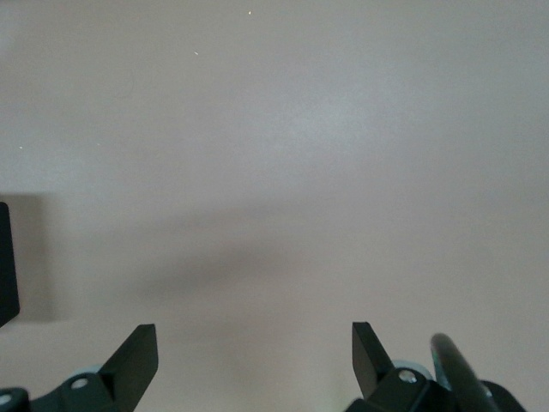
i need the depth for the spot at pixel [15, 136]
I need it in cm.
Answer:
60.0
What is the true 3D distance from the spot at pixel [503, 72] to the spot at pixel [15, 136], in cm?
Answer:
88.2
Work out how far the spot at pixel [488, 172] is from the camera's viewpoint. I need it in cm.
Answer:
60.1
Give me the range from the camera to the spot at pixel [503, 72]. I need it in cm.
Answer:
57.5
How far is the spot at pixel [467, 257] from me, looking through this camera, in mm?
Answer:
625
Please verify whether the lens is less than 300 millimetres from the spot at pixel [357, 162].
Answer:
no
